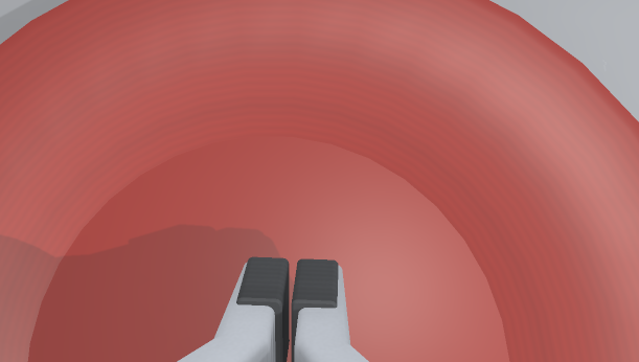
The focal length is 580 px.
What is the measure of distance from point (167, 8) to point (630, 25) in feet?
0.42

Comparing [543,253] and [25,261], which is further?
[25,261]

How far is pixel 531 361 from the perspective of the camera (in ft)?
0.47

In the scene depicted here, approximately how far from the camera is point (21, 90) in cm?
16.1

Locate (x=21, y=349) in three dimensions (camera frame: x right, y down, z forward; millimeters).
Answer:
(-81, 46, 162)

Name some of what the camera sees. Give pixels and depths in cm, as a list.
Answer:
- plate [294, 151]: 16.1 cm

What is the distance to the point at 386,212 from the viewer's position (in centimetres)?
15.5

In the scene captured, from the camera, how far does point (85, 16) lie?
160 mm

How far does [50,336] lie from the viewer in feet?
0.53

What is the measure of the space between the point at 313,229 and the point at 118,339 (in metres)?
0.06

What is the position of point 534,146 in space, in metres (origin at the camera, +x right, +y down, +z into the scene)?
(0.054, -0.009, 0.143)

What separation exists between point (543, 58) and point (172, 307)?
116 millimetres

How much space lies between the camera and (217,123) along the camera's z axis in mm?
164

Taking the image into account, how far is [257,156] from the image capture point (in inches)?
6.39

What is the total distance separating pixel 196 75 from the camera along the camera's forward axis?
162 mm

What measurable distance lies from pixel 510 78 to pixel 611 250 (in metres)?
0.05
